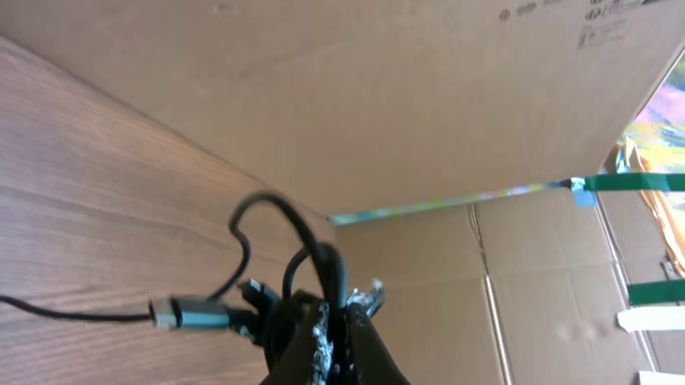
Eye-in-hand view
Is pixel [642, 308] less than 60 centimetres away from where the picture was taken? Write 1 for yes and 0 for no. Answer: 0
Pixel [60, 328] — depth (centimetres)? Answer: It's about 36.7 centimetres away.
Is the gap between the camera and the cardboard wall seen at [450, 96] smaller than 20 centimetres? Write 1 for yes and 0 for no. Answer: 0
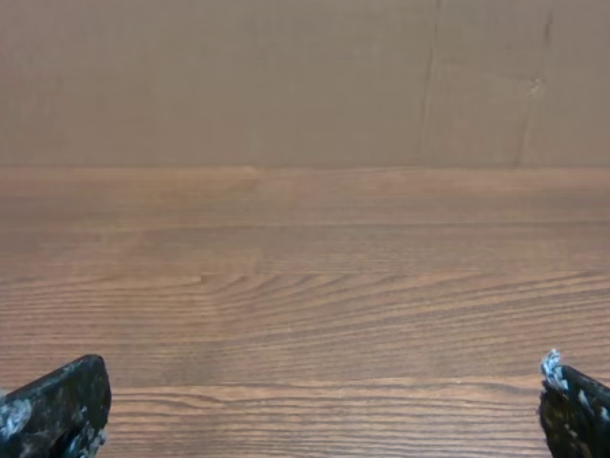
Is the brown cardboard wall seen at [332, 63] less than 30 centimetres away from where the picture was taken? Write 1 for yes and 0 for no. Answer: 0
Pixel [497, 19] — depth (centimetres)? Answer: It's about 52.4 centimetres away.
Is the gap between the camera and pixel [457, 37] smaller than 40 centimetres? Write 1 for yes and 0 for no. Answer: 0
